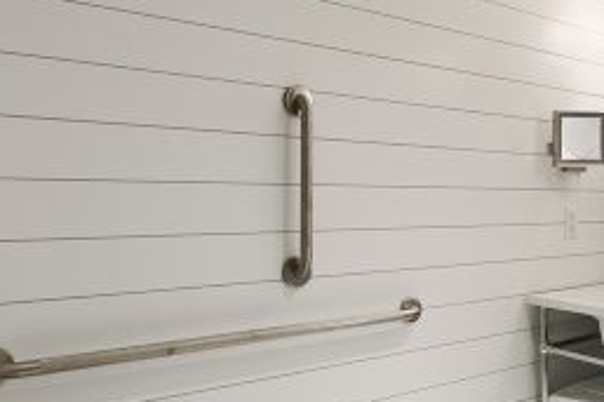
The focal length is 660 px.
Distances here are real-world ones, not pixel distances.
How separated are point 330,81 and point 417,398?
100 cm

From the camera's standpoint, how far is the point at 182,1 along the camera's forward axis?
65.6 inches

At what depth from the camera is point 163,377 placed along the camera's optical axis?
1.65 m

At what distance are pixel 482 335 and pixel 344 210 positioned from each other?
0.71 m

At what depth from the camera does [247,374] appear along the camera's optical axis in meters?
1.76

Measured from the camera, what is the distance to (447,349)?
82.3 inches

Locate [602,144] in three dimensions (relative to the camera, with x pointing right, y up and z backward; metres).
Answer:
(1.10, 0.21, -2.27)

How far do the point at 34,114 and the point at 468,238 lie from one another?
4.25 ft

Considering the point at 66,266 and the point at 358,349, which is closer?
the point at 66,266

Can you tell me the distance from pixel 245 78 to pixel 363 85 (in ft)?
1.19

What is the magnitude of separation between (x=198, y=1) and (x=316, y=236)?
67 centimetres

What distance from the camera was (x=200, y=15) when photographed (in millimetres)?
1688

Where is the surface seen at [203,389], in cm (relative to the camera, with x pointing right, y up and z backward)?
(-23, -46, -170)

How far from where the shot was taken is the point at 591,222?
2.44m

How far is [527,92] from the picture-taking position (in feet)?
7.40

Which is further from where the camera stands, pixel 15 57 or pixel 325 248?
pixel 325 248

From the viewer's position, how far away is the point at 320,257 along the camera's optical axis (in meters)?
1.85

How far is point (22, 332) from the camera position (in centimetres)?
150

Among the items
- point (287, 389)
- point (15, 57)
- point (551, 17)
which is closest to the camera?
point (15, 57)

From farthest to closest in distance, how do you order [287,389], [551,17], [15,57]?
[551,17], [287,389], [15,57]

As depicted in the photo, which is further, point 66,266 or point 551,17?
point 551,17

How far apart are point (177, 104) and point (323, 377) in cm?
83

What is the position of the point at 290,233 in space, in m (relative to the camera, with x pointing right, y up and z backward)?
(-0.02, -0.09, -1.80)
